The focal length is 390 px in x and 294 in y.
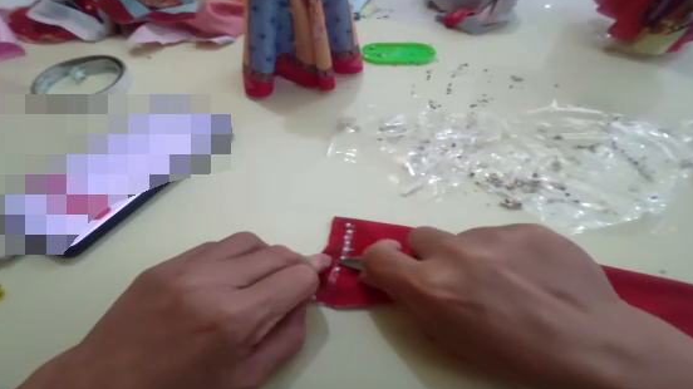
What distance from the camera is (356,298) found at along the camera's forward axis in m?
0.241

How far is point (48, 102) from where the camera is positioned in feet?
1.085

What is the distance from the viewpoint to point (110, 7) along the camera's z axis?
1.279 feet

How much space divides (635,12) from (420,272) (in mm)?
446

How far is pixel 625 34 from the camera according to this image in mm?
409

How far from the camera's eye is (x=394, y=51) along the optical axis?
1.326ft

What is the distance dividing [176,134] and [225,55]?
170mm

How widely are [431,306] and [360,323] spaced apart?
78 millimetres

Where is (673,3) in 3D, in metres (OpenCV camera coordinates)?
(0.316, -0.245, 0.368)

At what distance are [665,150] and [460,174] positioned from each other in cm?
18.4

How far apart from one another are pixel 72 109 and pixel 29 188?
0.137 meters

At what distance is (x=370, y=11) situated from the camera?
0.462 metres

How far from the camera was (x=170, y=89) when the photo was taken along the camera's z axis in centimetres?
36.0

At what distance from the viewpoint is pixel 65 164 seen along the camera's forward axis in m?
0.262

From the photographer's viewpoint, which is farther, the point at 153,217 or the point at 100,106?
the point at 100,106

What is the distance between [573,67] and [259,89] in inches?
12.98

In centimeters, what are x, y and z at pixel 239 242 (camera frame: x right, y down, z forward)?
(-5.7, 3.3, 20.6)

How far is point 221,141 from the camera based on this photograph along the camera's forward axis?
30.6cm

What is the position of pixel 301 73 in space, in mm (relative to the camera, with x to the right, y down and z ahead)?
(-42, -148, 347)
